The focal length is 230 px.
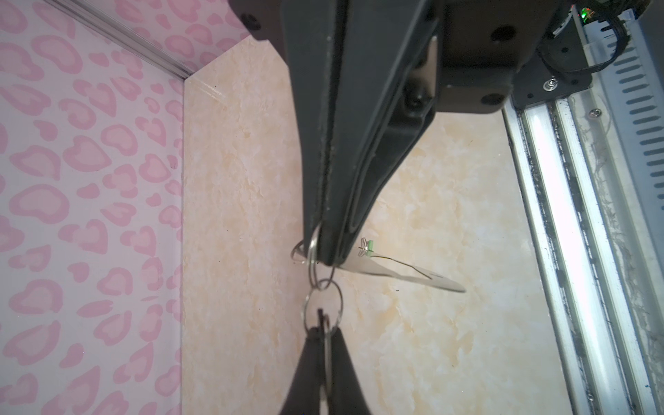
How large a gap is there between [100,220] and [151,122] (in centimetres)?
27.0

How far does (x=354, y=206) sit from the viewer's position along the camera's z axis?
0.078 meters

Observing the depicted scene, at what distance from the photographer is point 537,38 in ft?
0.240

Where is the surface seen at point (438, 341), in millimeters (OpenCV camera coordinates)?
(158, 170, 316)

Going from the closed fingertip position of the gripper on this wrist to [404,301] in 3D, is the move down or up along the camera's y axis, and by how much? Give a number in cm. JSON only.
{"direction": "down", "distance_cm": 7.9}

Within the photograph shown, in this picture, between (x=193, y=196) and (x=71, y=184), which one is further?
(x=193, y=196)

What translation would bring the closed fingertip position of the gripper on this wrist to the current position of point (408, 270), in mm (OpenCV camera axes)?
(128, 36, 250)

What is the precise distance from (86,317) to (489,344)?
70.1cm

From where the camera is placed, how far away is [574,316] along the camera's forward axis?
0.258 meters

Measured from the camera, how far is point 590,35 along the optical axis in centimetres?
27.3

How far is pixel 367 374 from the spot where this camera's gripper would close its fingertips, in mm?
329

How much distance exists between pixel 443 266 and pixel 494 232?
75 millimetres

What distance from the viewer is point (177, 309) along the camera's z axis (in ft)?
1.987

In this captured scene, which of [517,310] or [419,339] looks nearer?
[517,310]

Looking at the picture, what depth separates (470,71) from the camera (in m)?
0.089

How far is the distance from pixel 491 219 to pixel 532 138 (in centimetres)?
10.6

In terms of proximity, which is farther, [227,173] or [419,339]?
[227,173]

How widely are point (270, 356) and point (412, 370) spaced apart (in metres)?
0.258

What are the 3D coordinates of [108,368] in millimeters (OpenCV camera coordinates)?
(-440, 310, 477)

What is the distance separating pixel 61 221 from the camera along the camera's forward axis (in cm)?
45.1

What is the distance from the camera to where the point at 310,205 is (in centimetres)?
7.7

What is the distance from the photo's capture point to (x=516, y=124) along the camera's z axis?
11.85 inches

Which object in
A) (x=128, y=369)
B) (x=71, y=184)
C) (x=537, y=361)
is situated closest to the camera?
(x=537, y=361)

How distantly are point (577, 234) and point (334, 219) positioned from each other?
1.131 ft

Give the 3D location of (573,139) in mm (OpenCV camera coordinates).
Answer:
(296, -75, 273)

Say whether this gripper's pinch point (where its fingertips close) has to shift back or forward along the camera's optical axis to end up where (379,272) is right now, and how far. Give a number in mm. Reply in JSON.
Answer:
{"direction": "forward", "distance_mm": 268}

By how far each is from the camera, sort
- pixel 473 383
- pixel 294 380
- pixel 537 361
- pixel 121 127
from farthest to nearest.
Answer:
pixel 121 127 > pixel 473 383 > pixel 537 361 > pixel 294 380
